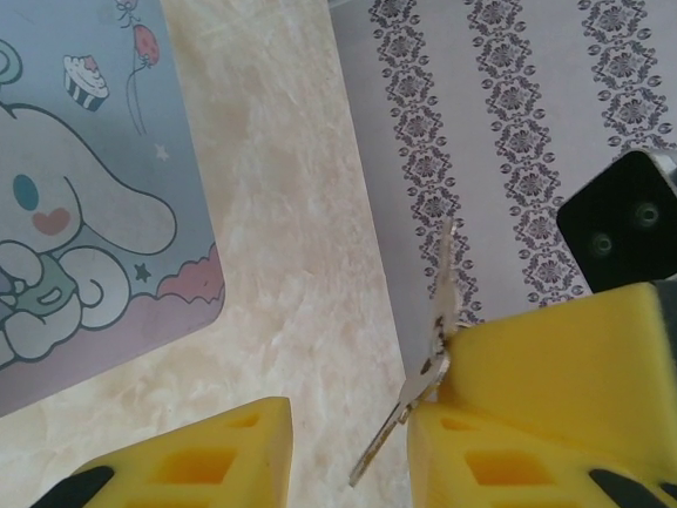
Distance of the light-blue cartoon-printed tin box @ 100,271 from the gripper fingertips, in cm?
approximately 8 cm
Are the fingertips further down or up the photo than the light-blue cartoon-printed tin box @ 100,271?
down
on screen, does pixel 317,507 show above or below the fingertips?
below
